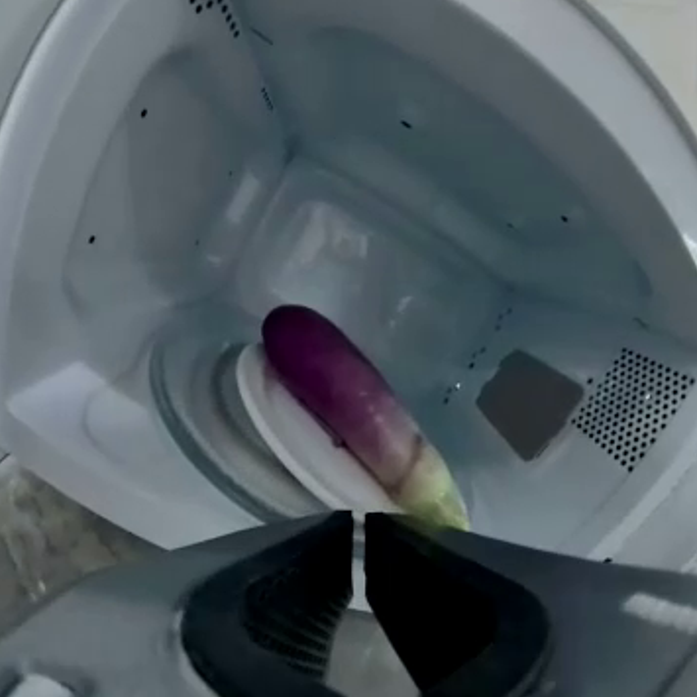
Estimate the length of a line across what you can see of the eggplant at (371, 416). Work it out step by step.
Physical span: about 3.6 cm
Edge pixels: (342, 445), (393, 396)
Span in the image = sqrt((393 - 342)^2 + (445 - 396)^2) = 71 px
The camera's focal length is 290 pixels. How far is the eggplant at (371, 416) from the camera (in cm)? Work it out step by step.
Distance from the camera = focal length * physical span / span in the image = 290 * 3.6 / 71 = 14.7 cm
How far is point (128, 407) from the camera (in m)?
0.11
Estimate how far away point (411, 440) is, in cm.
14.3
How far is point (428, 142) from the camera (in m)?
0.16
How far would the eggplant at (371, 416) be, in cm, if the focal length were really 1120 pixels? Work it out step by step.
Distance from the camera = focal length * physical span / span in the image = 1120 * 3.6 / 71 = 56.8 cm
